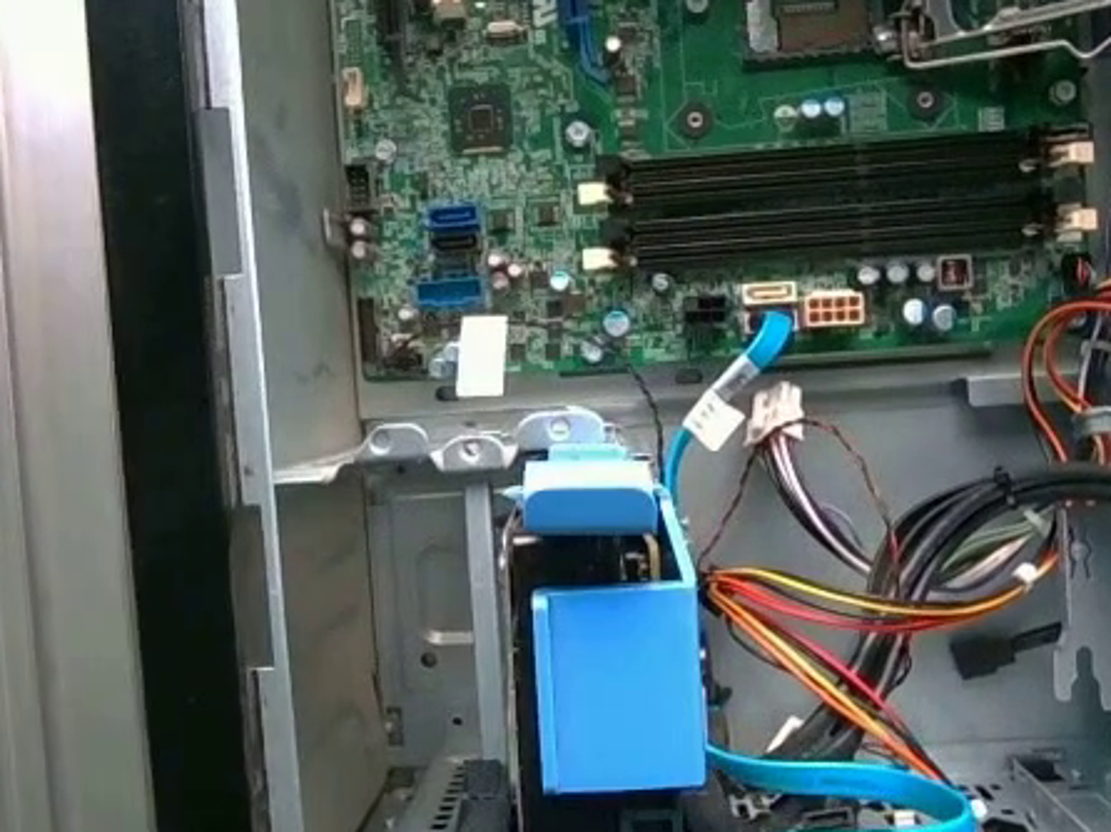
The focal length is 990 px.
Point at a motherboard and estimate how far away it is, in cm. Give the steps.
Position in the image: (688, 75)
Endpoints: (340, 95), (1079, 95)
Apparent size = 1079 - 340 = 739 px
Physical size ~ 24.3 cm
Depth = focal length * physical size / apparent size = 990 * 24.3 / 739 = 32.6 cm
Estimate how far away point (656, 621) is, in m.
0.126
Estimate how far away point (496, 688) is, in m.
0.203
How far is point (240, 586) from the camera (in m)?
0.187
